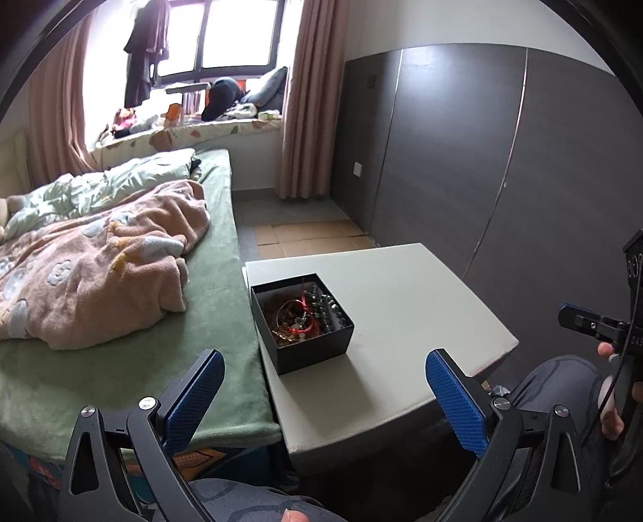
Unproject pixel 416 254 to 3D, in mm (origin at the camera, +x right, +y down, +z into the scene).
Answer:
(227, -60, 575)

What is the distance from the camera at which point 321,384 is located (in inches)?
11.69

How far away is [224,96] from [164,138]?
24.45 inches

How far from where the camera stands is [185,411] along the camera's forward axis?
6.7 cm

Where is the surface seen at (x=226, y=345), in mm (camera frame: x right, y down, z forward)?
(-138, 94, 325)

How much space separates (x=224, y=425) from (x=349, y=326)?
19.7 centimetres

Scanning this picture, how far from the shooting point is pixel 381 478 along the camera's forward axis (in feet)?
1.668

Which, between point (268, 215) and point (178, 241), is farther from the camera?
point (268, 215)

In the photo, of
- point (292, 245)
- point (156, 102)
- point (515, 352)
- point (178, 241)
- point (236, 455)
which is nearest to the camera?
point (236, 455)

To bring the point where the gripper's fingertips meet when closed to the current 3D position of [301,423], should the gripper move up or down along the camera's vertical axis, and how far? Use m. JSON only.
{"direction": "down", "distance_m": 0.132}

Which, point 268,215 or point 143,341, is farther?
point 268,215

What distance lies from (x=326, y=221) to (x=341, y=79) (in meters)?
1.128

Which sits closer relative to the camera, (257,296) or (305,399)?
(305,399)

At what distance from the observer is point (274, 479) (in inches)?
11.69

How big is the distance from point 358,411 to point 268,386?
0.119 meters

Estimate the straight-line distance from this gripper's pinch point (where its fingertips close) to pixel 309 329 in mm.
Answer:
196

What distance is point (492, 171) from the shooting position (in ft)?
2.157

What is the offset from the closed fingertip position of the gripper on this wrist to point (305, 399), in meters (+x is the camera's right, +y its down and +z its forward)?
(-0.022, 0.113, 0.146)

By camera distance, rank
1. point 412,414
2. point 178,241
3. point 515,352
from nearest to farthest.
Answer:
point 412,414, point 178,241, point 515,352

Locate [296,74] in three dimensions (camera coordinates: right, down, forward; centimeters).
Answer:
(-17.9, -135.2, 121.8)

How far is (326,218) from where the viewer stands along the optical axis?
1.722 meters

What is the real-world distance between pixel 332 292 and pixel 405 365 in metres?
0.184

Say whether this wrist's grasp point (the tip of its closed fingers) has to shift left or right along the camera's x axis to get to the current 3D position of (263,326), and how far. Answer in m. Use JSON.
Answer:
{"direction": "left", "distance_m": 0.079}

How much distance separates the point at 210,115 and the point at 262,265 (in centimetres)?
177.6

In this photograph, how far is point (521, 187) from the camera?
56.3 cm

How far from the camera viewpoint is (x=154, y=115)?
4.967ft

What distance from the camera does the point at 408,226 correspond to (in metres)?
1.172
